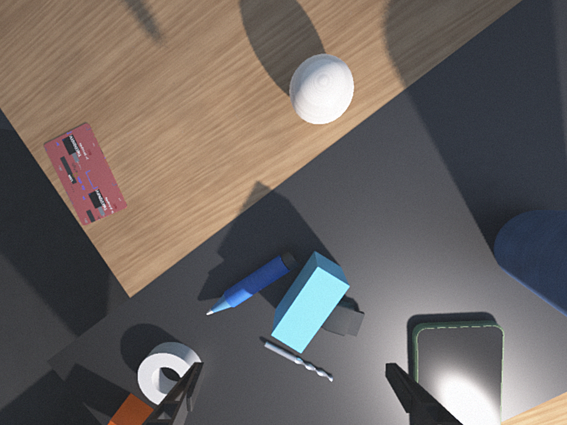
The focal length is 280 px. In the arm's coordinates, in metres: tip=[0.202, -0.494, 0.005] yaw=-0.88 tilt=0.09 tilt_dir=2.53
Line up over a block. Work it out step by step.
Block: at (309, 301)
Where the gripper would land: (295, 299)
Offset right in the picture ~ 0.011 m
Offset up in the picture ~ -0.001 m
Picture right, in the arm's axes = (cos(yaw), sin(yaw)) = (cos(-0.88), sin(-0.88)) = (0.637, -0.771)
Picture up, in the arm's axes = (-sin(yaw), cos(yaw)) = (0.771, 0.637)
Move = offset right * picture right + offset up * picture up = 0.011 * (0.637, -0.771) + (-0.001) * (0.771, 0.637) = (0.006, -0.009) m
Target = tip + move = (0.202, -0.494) + (0.006, -0.009) = (0.208, -0.503) m
Length of the move = sqrt(0.006**2 + (-0.009)**2) = 0.011 m
Already lined up (within 0.02 m)? 0.011 < 0.02, so yes
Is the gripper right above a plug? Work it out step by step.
Plug: at (344, 320)
Where the gripper would land: (295, 299)
Offset right in the picture ~ 0.044 m
Offset up in the picture ~ -0.034 m
Picture right, in the arm's axes = (cos(yaw), sin(yaw)) = (cos(-0.88), sin(-0.88)) = (0.637, -0.771)
Picture up, in the arm's axes = (-sin(yaw), cos(yaw)) = (0.771, 0.637)
Move = offset right * picture right + offset up * picture up = 0.044 * (0.637, -0.771) + (-0.034) * (0.771, 0.637) = (0.002, -0.056) m
Target = tip + move = (0.202, -0.494) + (0.002, -0.056) = (0.204, -0.550) m
Length of the move = sqrt(0.002**2 + (-0.056)**2) = 0.056 m
Lined up (within 0.02 m)? 0.056 >= 0.02, so no
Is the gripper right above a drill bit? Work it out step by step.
Drill bit: at (296, 359)
Where the gripper would land: (295, 299)
Offset right in the picture ~ 0.001 m
Offset up in the picture ~ -0.083 m
Picture right, in the arm's axes = (cos(yaw), sin(yaw)) = (cos(-0.88), sin(-0.88)) = (0.637, -0.771)
Picture up, in the arm's axes = (-sin(yaw), cos(yaw)) = (0.771, 0.637)
Move = offset right * picture right + offset up * picture up = 0.001 * (0.637, -0.771) + (-0.083) * (0.771, 0.637) = (-0.063, -0.054) m
Target = tip + move = (0.202, -0.494) + (-0.063, -0.054) = (0.139, -0.548) m
Length of the move = sqrt((-0.063)**2 + (-0.054)**2) = 0.083 m
Lined up (within 0.02 m)? 0.083 >= 0.02, so no
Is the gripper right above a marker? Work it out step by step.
Marker: at (257, 281)
Where the gripper would land: (295, 299)
Offset right in the picture ~ -0.035 m
Offset up in the picture ~ 0.003 m
Picture right, in the arm's axes = (cos(yaw), sin(yaw)) = (cos(-0.88), sin(-0.88)) = (0.637, -0.771)
Picture up, in the arm's axes = (-sin(yaw), cos(yaw)) = (0.771, 0.637)
Move = offset right * picture right + offset up * picture up = -0.035 * (0.637, -0.771) + 0.003 * (0.771, 0.637) = (-0.020, 0.029) m
Target = tip + move = (0.202, -0.494) + (-0.020, 0.029) = (0.182, -0.465) m
Length of the move = sqrt((-0.020)**2 + 0.029**2) = 0.035 m
Lined up (within 0.02 m)? 0.035 >= 0.02, so no
